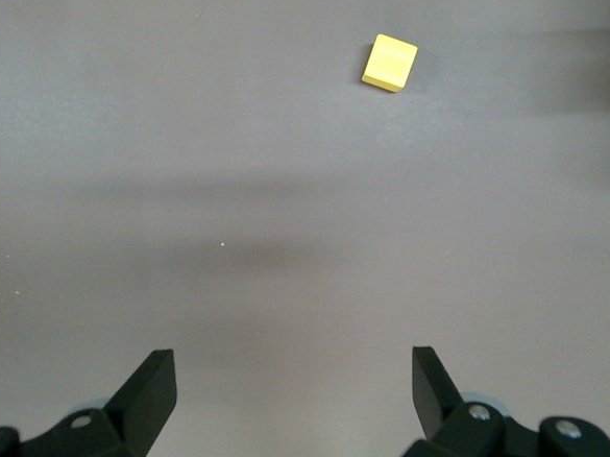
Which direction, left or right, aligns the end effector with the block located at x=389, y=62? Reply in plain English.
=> The answer is right.
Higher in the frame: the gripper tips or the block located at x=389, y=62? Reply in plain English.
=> In the frame, the block located at x=389, y=62 appears higher than the gripper tips.
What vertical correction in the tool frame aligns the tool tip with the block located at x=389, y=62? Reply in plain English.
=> It's 19.5 centimeters up.
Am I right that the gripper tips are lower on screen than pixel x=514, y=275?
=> Yes.
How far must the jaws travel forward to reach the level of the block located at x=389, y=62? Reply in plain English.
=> 33.6 centimeters in the pointing direction.
